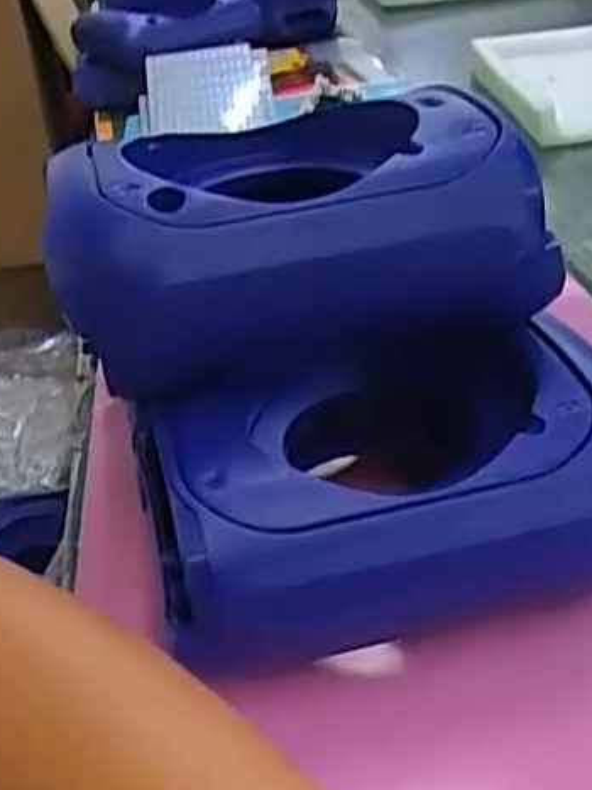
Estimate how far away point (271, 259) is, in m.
0.468
